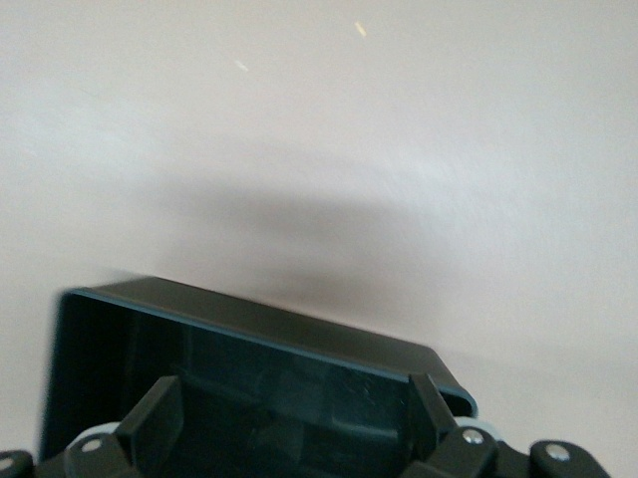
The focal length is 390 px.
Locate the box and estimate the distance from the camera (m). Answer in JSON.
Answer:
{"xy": [250, 334], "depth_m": 0.265}

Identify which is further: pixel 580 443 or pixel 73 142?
pixel 73 142

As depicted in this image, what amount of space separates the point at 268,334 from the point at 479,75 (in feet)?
0.91

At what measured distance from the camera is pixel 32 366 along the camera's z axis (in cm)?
42.5

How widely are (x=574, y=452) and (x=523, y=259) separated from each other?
27.5 centimetres

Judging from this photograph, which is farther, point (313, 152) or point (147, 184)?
point (147, 184)

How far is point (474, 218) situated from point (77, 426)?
1.379 ft

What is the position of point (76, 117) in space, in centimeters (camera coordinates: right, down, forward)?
(-24.9, -12.6, 38.8)

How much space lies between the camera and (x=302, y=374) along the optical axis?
373 mm

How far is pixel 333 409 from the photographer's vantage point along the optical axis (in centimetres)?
37.1

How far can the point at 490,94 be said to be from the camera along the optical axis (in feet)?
1.09

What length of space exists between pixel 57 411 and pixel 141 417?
30.3 centimetres

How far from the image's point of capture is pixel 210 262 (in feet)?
1.25

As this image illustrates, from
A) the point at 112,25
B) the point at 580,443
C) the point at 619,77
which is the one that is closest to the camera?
the point at 619,77

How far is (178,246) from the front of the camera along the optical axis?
1.264 ft

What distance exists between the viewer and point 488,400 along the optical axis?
355 mm

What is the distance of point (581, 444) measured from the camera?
0.35 meters

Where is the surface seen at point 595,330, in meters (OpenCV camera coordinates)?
(0.241, 0.079, 0.336)
